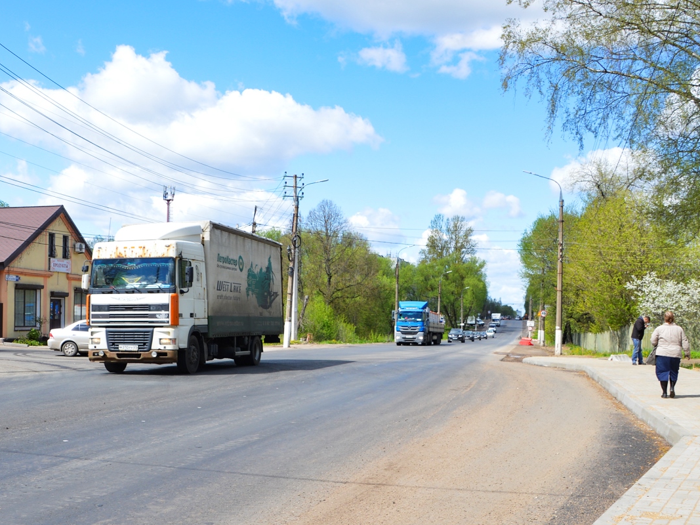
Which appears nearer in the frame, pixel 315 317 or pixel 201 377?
pixel 201 377

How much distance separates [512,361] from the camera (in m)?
30.1

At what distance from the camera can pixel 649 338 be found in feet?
123

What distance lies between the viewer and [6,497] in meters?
5.84

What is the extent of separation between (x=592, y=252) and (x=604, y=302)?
3181 millimetres

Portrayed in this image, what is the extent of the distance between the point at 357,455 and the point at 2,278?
3381 cm

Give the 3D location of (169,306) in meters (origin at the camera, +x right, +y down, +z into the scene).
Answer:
(-4.30, 1.06, 16.64)

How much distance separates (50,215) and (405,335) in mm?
26833

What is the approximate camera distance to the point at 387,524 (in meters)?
5.36

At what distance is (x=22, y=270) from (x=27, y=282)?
75 cm

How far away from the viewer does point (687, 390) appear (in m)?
14.4

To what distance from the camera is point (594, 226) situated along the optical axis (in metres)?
43.5

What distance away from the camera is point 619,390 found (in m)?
14.5

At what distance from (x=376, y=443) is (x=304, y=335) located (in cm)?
4029

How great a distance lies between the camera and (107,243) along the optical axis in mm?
17308

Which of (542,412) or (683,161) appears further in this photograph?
(683,161)

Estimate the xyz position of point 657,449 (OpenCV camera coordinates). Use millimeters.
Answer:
(3889, 2365, 8749)

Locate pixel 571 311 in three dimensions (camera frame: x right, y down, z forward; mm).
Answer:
(17711, 3919, 55434)

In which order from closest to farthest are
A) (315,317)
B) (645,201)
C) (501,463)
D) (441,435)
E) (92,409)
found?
(501,463) → (441,435) → (92,409) → (645,201) → (315,317)

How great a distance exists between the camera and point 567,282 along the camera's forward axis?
1872 inches

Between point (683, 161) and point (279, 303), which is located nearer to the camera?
point (683, 161)

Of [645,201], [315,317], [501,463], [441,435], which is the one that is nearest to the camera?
[501,463]

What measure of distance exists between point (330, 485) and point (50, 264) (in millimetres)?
37797
